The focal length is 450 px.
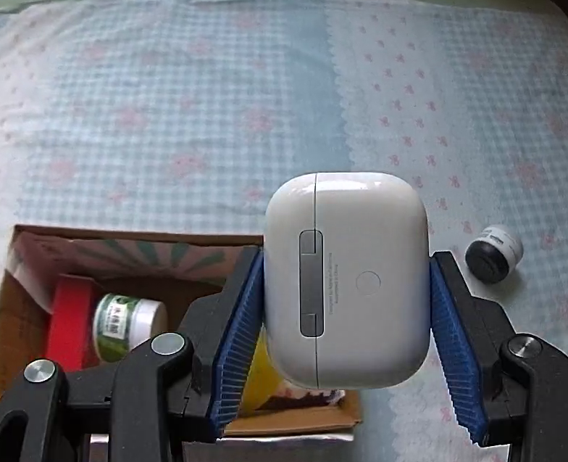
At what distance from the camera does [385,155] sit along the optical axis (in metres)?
0.536

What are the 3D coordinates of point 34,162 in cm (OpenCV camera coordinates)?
(-33.8, -7.6, 52.8)

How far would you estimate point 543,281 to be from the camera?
0.462 meters

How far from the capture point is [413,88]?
0.584 metres

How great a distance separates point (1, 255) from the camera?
0.470 meters

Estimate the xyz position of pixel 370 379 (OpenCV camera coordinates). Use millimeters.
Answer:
(20, 37, 106)

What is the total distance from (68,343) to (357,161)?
387 millimetres

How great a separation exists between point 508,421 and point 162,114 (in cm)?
56.6

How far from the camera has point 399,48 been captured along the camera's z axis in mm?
616

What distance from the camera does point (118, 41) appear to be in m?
0.620

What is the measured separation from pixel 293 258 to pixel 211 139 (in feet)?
1.512

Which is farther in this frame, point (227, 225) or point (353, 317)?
point (227, 225)

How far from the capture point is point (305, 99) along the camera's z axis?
1.882 ft

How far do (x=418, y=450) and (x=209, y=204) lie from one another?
0.345 meters

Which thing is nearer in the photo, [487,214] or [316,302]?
[316,302]

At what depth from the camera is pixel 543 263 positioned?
0.472 meters

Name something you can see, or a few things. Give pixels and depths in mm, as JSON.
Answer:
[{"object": "white earbud case", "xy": [348, 278], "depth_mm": 106}, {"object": "small dark-bottomed jar", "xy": [495, 262], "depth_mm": 430}]

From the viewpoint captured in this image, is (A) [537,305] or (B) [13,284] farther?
(A) [537,305]
